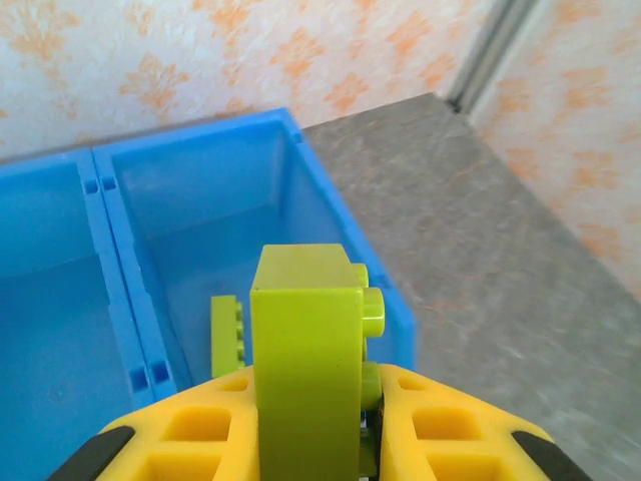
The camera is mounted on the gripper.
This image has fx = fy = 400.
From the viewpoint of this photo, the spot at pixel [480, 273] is 40.3 cm away.
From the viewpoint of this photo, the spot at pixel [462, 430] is 6.5 cm away.
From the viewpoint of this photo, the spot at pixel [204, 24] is 32.6 cm away.
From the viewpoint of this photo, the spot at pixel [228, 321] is 30.4 cm away.
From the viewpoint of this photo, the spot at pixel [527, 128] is 52.0 cm away.
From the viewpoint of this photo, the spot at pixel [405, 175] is 46.2 cm away.
